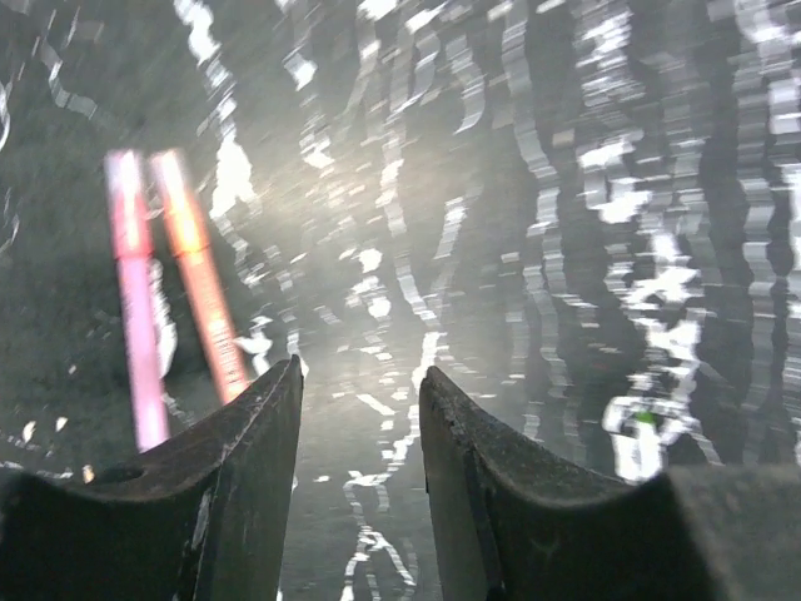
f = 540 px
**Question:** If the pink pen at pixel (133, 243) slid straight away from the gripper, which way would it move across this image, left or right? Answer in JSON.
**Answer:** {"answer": "left"}

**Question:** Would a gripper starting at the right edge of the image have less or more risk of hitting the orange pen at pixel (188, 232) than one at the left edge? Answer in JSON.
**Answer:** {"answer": "less"}

